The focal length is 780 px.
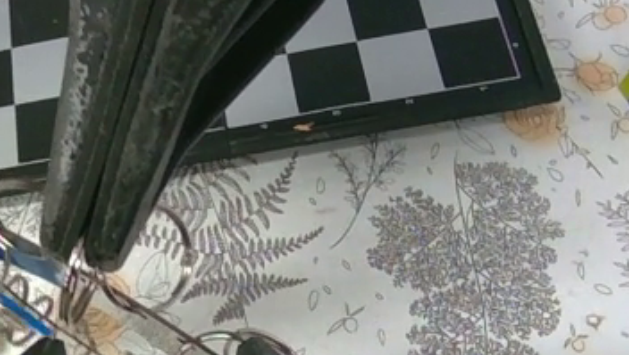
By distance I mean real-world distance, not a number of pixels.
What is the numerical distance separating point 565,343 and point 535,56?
0.138 m

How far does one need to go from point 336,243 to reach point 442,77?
0.096m

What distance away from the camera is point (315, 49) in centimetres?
40.8

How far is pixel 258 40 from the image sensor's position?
159mm

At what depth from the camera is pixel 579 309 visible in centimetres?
37.9

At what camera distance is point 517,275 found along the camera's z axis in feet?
1.260

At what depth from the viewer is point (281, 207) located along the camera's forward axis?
1.292 ft

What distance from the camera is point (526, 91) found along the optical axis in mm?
402

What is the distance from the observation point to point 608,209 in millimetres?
400

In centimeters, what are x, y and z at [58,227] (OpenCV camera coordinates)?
(-4.4, 0.8, 12.6)

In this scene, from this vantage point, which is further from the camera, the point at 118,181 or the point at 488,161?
the point at 488,161

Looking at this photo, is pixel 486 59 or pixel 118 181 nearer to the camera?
pixel 118 181

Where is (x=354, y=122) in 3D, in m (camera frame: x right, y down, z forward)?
(0.017, -0.026, 0.393)

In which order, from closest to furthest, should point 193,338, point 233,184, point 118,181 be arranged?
point 118,181, point 193,338, point 233,184

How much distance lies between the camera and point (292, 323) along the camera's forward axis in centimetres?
36.9

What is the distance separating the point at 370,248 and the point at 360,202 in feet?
0.082

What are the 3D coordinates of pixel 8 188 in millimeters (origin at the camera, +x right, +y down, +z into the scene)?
(-156, 4, 375)

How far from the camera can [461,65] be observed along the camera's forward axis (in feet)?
1.336

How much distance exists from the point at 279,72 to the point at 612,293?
187mm

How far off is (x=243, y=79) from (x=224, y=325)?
230 mm

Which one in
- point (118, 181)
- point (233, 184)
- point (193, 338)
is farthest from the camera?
point (233, 184)

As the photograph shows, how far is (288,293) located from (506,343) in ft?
0.331
